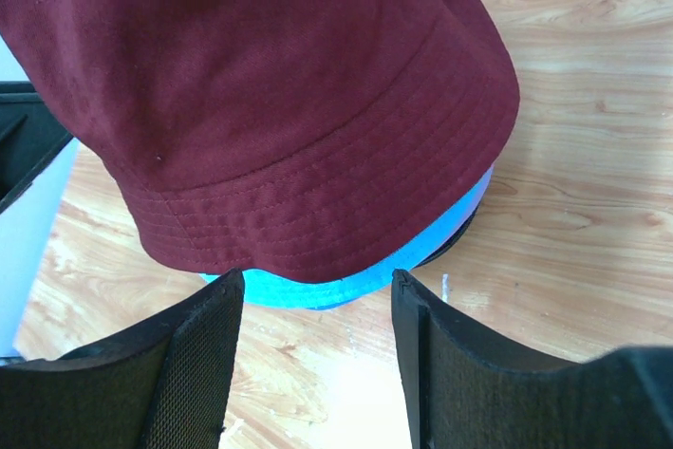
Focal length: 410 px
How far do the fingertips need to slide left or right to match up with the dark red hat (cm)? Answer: left: 0.9 cm
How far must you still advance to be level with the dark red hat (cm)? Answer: 3.6 cm
